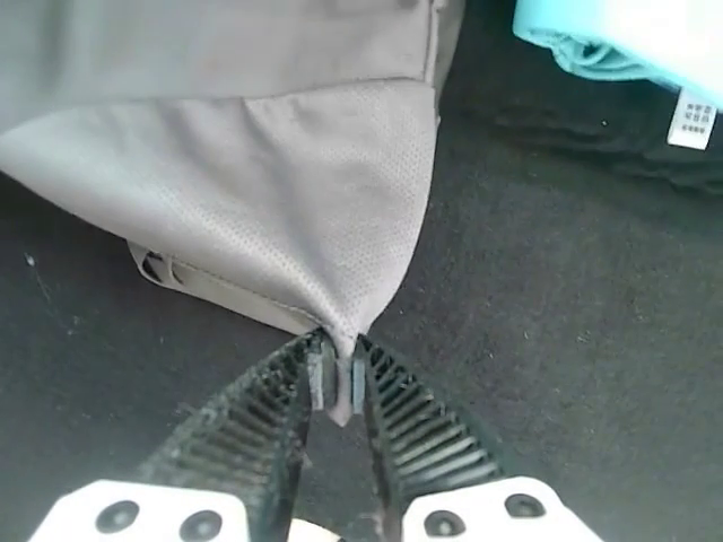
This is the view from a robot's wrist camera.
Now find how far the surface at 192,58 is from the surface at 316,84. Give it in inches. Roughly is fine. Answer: ~2in
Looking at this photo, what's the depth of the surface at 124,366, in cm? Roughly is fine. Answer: ~23cm
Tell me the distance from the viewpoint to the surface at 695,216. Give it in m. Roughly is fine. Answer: ~0.21m
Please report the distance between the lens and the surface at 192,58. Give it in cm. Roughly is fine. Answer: ~18cm
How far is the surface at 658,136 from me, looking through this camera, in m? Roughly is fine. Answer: ~0.20m
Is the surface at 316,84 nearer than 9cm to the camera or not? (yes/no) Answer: no
